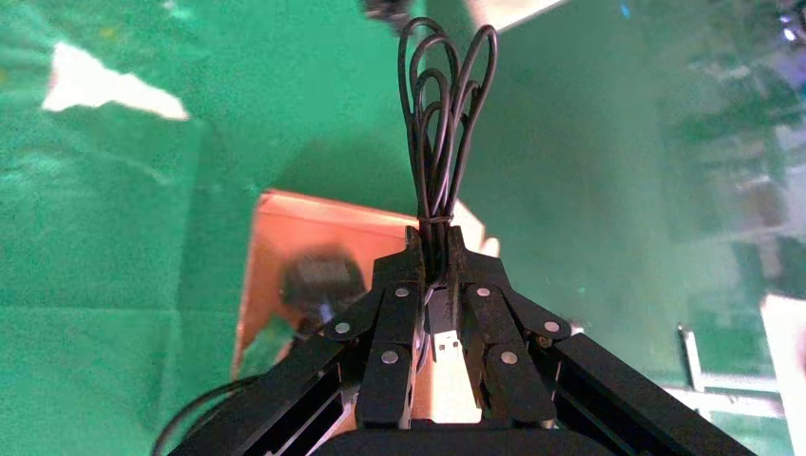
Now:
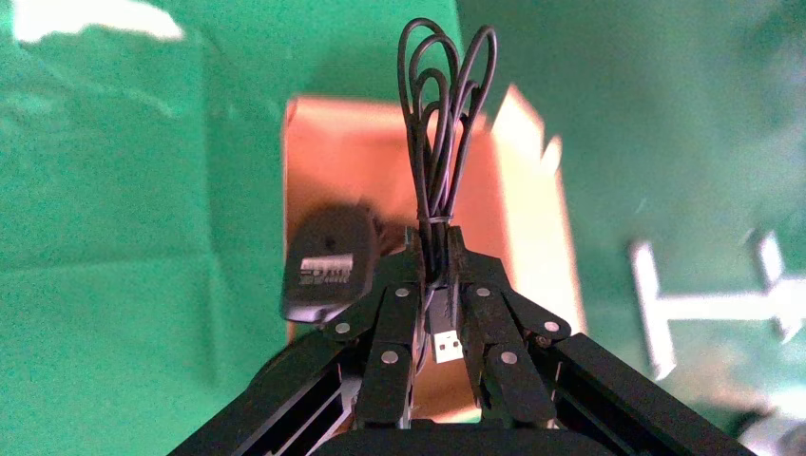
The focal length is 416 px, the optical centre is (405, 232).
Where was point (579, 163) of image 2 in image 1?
[514, 261]
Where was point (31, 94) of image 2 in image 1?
[46, 155]
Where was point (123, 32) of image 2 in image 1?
[135, 111]
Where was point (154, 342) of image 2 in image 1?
[107, 384]
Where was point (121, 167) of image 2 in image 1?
[110, 225]
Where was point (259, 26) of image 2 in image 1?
[252, 117]
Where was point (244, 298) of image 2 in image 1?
[196, 352]
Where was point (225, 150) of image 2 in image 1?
[204, 220]
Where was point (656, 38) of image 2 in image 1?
[595, 159]
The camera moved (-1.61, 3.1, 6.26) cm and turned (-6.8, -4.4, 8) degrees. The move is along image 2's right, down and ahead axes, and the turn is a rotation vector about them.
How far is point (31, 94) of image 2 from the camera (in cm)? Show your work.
Same point in image 1: (46, 155)
Lens distortion: small
Without the rotation = (46, 155) rotated by (6.8, 4.4, -8) degrees = (81, 156)
Parallax in y = 156 - 94 = 62 px
Pixels from centre = 156 - 232 = -76 px
Depth = (focal length × move down - pixels from centre × move ahead) / parallax = (416 × 3.1 - (-76) × 6.26) / 62 = (1289.6 - (-475.76)) / 62 = 1765.36 / 62 = 28.5 cm
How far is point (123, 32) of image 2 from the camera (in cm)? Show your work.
Same point in image 1: (135, 111)
Lens distortion: small
Without the rotation = (135, 111) rotated by (6.8, 4.4, -8) degrees = (152, 100)
Parallax in y = 100 - 32 = 68 px
Pixels from centre = 100 - 232 = -132 px
Depth = (focal length × move down - pixels from centre × move ahead) / parallax = (416 × 3.1 - (-132) × 6.26) / 68 = (1289.6 - (-826.32)) / 68 = 2115.92 / 68 = 31.1 cm
